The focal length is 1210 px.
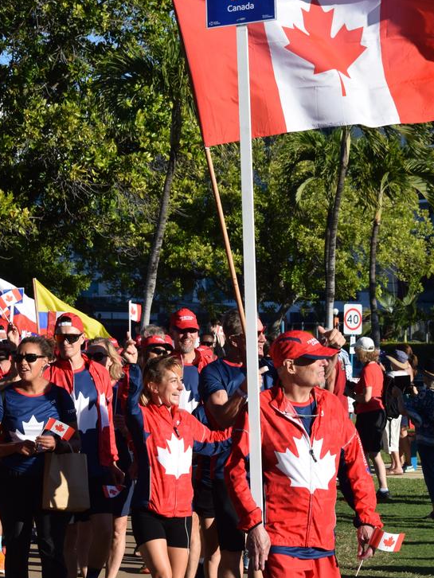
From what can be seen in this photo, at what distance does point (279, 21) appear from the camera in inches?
325

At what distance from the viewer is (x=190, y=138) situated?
26415 mm

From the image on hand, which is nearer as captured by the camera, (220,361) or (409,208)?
(220,361)

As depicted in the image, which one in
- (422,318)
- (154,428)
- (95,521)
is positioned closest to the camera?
(154,428)

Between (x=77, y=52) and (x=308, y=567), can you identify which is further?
(x=77, y=52)

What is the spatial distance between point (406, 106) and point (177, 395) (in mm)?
2768

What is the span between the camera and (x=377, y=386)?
14.0m

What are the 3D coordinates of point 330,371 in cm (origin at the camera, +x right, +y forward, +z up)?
(91, 976, -66)

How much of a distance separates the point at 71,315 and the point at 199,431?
5.22 ft

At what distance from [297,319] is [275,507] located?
2935 inches

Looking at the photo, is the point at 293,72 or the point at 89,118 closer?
the point at 293,72

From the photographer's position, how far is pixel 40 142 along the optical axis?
2599 cm

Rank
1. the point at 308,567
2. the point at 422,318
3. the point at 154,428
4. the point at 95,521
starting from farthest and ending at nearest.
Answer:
the point at 422,318, the point at 95,521, the point at 154,428, the point at 308,567

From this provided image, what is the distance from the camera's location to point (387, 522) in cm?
1276

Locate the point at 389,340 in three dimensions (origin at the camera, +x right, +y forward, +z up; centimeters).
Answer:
(832, 5892, -248)

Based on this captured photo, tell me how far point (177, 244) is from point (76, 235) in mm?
15551

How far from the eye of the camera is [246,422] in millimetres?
5780

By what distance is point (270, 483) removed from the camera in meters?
5.56

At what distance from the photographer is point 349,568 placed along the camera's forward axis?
10.3 m

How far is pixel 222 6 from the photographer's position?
6123mm

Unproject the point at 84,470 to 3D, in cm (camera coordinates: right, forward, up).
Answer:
(-84, 771, -115)

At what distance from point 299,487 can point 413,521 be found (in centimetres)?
770

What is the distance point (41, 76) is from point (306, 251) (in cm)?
2025
